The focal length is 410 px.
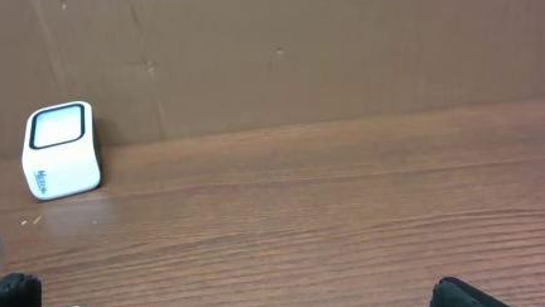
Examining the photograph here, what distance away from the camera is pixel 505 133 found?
543 millimetres

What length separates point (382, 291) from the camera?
331 millimetres

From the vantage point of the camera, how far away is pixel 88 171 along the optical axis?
50.6 cm

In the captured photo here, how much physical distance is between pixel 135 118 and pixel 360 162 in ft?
1.142

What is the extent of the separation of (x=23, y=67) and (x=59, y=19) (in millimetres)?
102

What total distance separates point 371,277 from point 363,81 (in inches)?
13.41

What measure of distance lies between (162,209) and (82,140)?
0.147 metres

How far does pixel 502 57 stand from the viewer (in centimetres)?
60.2

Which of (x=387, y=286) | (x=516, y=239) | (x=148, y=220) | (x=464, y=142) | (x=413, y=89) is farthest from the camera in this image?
(x=413, y=89)

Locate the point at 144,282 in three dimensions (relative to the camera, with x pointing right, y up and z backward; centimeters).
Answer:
(-11.6, -11.6, -36.1)

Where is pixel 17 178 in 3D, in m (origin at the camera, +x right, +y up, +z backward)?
(-0.380, -0.038, -0.575)

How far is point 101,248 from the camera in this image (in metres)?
0.412

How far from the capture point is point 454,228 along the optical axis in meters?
0.390

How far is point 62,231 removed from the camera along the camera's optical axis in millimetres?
444

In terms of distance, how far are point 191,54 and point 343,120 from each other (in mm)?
249

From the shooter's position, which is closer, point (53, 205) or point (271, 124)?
point (53, 205)

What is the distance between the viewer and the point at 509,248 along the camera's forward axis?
36.1 centimetres

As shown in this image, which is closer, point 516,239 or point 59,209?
point 516,239

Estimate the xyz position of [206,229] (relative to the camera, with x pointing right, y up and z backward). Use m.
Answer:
(-0.070, -0.079, -0.424)

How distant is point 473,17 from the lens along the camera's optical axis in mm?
574

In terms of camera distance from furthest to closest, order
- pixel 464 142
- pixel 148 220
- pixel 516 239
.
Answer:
pixel 464 142
pixel 148 220
pixel 516 239

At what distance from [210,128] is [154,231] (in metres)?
0.246

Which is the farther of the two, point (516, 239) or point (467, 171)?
point (467, 171)
